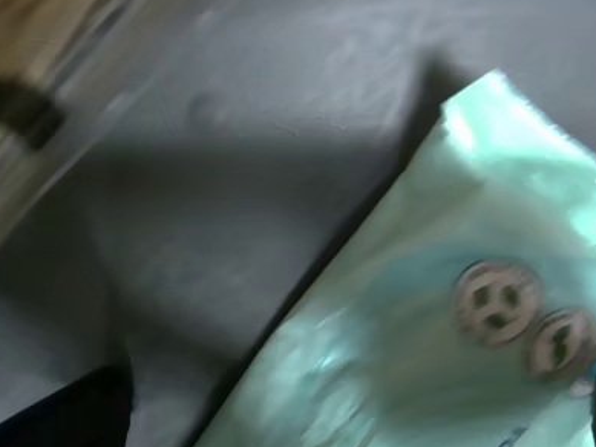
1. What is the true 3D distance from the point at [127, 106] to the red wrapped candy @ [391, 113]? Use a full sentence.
I don't see any red wrapped candy in this image.
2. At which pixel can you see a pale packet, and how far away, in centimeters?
[472, 339], 8.7 centimetres
